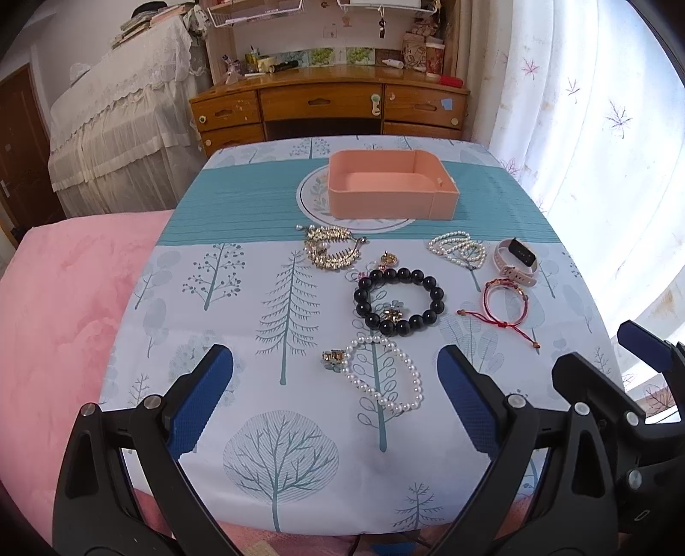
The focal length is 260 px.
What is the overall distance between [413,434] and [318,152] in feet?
1.66

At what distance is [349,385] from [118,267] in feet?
2.11

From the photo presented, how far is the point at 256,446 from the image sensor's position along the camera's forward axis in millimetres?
182

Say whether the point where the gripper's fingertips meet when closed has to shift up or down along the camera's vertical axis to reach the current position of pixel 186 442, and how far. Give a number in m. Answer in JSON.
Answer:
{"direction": "down", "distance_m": 0.022}

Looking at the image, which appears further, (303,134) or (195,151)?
(195,151)

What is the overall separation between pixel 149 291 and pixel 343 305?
0.26 m

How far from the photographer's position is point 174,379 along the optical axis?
8.62 inches

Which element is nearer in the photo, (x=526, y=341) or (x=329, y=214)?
(x=526, y=341)

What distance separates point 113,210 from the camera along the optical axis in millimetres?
1202

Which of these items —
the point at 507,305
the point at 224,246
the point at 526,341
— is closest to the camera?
the point at 526,341

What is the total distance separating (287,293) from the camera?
0.937 ft

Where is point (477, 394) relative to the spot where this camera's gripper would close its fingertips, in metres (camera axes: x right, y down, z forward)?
(0.049, 0.009, -0.057)

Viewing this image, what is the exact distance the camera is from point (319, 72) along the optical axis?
0.94 m

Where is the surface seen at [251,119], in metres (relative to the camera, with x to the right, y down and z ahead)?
(-0.358, -0.637, 0.956)

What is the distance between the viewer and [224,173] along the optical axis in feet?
1.55

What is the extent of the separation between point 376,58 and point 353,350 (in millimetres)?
1519

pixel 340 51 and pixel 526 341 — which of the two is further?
pixel 340 51

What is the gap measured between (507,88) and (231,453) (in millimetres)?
957

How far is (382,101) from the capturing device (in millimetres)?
860

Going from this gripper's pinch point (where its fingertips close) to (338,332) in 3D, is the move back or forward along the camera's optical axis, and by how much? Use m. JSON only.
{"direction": "forward", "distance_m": 0.122}

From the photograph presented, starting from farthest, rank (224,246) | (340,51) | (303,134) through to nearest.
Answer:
(340,51)
(303,134)
(224,246)

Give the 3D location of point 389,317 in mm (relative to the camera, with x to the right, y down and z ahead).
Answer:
(54, 49, 258)

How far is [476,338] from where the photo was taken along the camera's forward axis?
23.6 cm

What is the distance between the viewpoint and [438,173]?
14.85 inches

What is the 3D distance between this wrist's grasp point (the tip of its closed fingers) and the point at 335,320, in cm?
13.2

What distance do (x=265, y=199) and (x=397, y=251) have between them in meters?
0.23

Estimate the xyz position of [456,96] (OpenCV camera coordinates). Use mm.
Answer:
(468, -670, 782)
